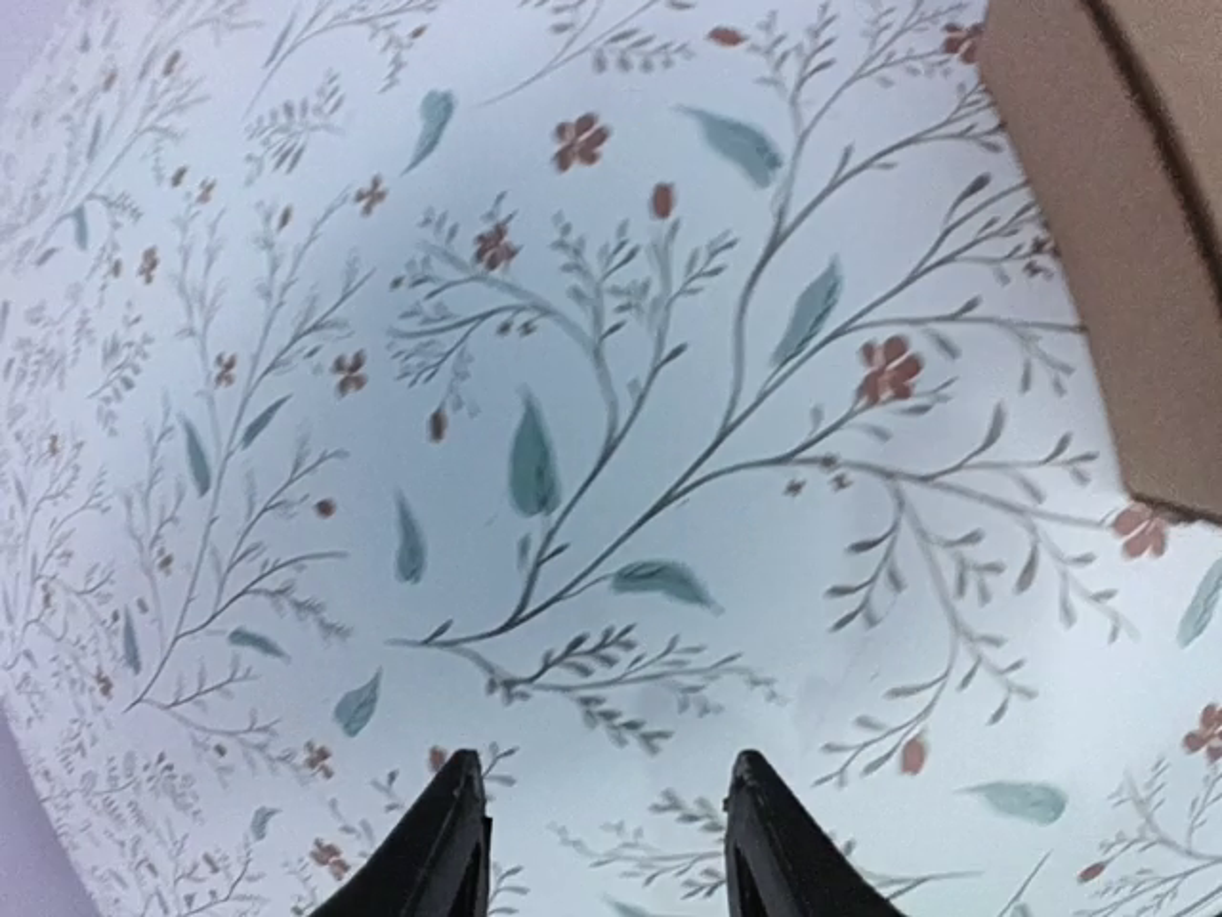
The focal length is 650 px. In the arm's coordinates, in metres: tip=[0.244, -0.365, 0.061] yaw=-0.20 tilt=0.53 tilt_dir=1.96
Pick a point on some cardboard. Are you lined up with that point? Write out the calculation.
Cardboard: pixel (1135, 199)
Spot straight below the gripper: (686, 667)
Gap right in the image ≈ 0.085 m
Gap up in the image ≈ 0.092 m
Image right, in the arm's axes = (cos(yaw), sin(yaw)) = (cos(-0.20), sin(-0.20)) = (0.980, -0.199)
Image up, in the arm's axes = (-sin(yaw), cos(yaw)) = (0.199, 0.980)
Move = gap right · image right + gap up · image up = 0.085 · (0.980, -0.199) + 0.092 · (0.199, 0.980) = (0.102, 0.073) m
New position = tip + move = (0.244, -0.365) + (0.102, 0.073) = (0.346, -0.292) m
Distance to move = √(0.102² + 0.073²) = 0.125 m
Lined up (within 0.02 m)? 0.125 ≥ 0.02, so no
